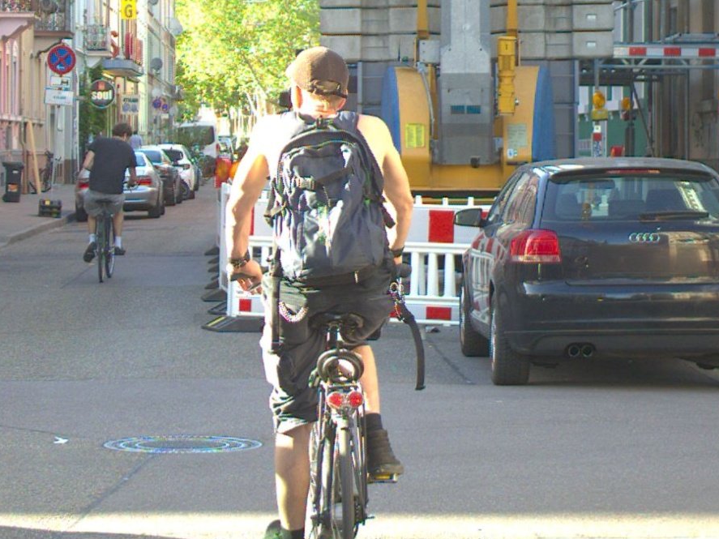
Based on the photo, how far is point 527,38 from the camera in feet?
93.0

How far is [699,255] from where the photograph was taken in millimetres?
16804

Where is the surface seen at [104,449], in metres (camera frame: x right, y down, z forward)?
(-1.25, 0.88, 13.67)

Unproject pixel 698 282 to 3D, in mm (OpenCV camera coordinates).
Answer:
(2042, 76, 16820)

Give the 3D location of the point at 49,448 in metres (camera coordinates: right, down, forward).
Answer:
(-1.53, 0.88, 13.72)

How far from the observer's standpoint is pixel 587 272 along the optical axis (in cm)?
1682

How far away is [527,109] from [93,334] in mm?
7882

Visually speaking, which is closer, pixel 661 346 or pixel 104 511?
pixel 104 511

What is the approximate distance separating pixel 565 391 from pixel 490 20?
463 inches

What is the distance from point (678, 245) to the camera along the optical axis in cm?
1682

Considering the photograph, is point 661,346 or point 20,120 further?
point 20,120

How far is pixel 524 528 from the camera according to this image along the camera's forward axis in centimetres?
1089

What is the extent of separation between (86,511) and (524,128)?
1882 centimetres

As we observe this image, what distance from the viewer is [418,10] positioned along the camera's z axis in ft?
99.1

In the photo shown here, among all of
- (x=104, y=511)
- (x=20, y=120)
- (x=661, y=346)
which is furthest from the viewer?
(x=20, y=120)

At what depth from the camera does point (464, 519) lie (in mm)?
11187

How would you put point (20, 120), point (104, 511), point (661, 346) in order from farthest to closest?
1. point (20, 120)
2. point (661, 346)
3. point (104, 511)

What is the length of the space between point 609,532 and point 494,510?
0.59 metres

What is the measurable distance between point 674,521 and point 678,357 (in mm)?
5973

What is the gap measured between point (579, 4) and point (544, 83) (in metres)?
1.58

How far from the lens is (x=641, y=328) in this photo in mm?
16814

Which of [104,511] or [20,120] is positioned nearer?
[104,511]

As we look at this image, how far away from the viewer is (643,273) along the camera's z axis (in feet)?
55.1
